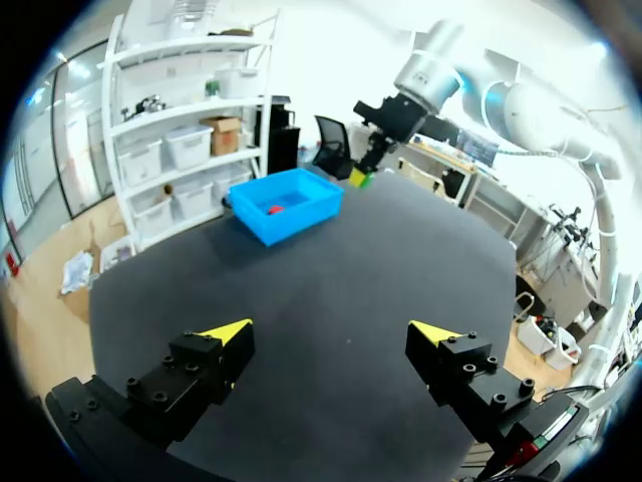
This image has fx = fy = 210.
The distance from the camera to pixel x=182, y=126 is one thousand one hundred sixty-nine millimetres.
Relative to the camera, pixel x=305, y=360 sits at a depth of two hundred fifty-seven millimetres.
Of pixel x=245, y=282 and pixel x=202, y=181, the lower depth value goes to pixel x=245, y=282.
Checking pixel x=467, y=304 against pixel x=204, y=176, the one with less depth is pixel x=467, y=304.
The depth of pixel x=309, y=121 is two thousand one hundred fifty-eight millimetres.
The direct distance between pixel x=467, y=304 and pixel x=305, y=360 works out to three hundred fifty-four millimetres.
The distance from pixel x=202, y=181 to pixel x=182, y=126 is five hundred thirty-seven millimetres.
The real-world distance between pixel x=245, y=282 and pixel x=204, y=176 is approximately one thousand four hundred seventy-one millimetres.
